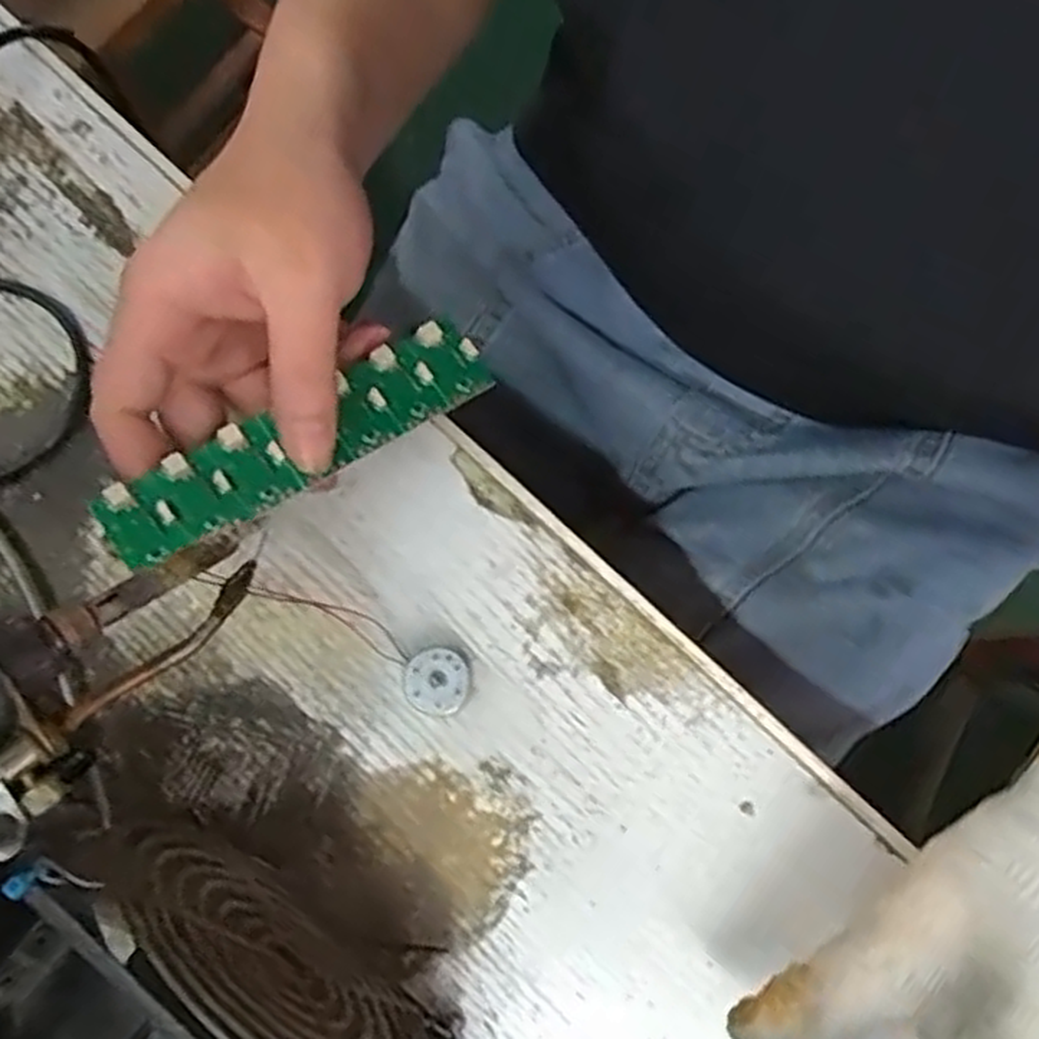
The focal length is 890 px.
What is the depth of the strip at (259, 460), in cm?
29.8
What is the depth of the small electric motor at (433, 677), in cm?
31.4
